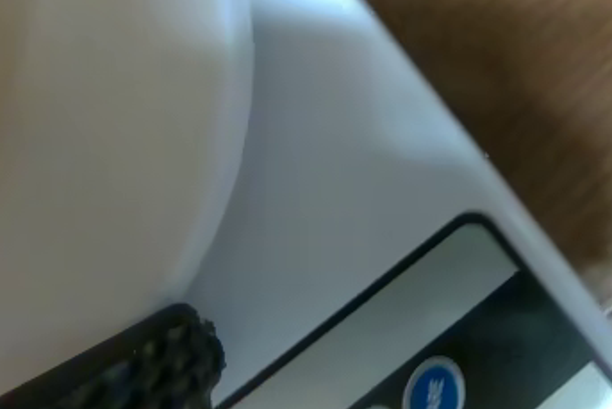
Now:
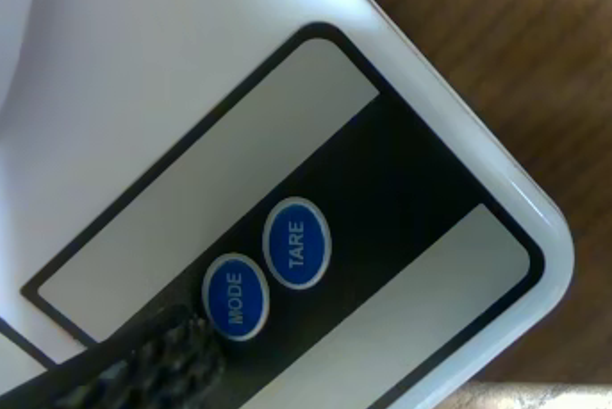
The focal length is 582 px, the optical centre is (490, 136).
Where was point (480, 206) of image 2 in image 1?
[590, 363]
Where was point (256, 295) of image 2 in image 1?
out of view
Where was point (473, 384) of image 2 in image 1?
out of view
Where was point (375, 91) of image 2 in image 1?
[515, 268]
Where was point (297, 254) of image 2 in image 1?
[433, 408]
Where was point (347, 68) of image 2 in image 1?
[494, 249]
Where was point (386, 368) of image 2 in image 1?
out of view
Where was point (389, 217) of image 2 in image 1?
[516, 374]
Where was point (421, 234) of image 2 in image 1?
[540, 389]
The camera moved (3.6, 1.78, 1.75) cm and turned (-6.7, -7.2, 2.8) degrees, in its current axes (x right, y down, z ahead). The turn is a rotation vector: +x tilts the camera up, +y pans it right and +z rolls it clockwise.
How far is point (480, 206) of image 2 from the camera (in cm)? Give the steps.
Same point in image 1: (590, 363)
Lens distortion: small
With the camera's turn undone = (590, 363) rotated by (6.7, 7.2, -2.8) degrees = (672, 286)
Shift in x = 672 - 480 = 192 px
Pixels from centre = 672 - 490 = 182 px
Depth = (focal length × move right - pixels from centre × move ahead) / shift = (582 × 3.6 - 182 × 1.75) / 192 = (2095.2 - 318.5) / 192 = 1776.7 / 192 = 9.3 cm
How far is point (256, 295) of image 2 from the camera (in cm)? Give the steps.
Same point in image 1: out of view, so can't triangulate
Depth by eye ≈ 9.3 cm
